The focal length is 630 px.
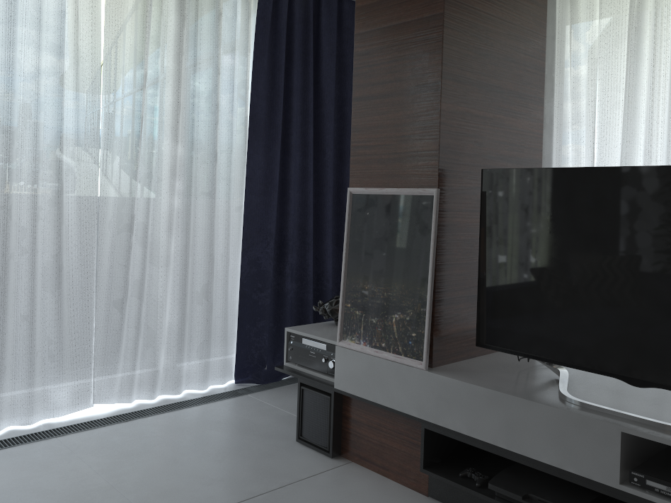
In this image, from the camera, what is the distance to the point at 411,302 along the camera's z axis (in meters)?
2.52

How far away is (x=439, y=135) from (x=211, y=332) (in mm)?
1982

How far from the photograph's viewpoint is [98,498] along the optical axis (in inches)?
95.3

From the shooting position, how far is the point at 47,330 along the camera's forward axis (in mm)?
3128

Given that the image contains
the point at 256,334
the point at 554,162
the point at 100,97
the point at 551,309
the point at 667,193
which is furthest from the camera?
the point at 256,334

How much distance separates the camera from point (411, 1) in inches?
98.2

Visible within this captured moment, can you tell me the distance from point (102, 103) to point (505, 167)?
205 cm

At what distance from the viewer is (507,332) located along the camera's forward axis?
7.91 ft

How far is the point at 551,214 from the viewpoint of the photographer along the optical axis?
7.40ft

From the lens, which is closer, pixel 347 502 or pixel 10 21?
pixel 347 502

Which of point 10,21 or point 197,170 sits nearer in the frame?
point 10,21

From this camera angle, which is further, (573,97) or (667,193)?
(573,97)

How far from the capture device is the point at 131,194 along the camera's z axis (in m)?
3.29

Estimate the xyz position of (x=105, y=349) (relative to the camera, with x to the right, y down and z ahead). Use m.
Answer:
(-1.21, 0.52, 3.34)

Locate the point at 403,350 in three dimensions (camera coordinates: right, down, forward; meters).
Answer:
(0.27, 0.39, 2.55)

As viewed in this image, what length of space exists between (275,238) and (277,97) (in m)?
0.91

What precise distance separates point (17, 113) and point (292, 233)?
1777 millimetres

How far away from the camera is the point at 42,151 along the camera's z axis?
3.03m

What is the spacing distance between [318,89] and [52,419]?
2519 millimetres

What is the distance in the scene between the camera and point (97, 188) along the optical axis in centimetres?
320

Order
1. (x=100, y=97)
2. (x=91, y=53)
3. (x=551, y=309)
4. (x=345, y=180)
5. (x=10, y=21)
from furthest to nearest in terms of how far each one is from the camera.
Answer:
1. (x=345, y=180)
2. (x=100, y=97)
3. (x=91, y=53)
4. (x=10, y=21)
5. (x=551, y=309)

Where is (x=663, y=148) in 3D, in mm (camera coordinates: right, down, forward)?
(1726, -540, 3271)

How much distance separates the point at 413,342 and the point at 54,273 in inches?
70.8
